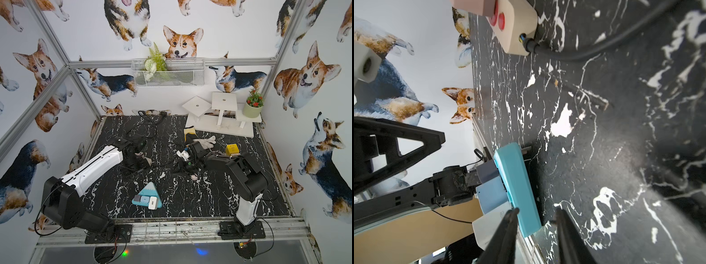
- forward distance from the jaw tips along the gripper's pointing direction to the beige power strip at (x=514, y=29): 123 millimeters
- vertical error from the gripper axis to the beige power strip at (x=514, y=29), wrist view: up 106 millimeters
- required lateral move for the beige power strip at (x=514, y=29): left
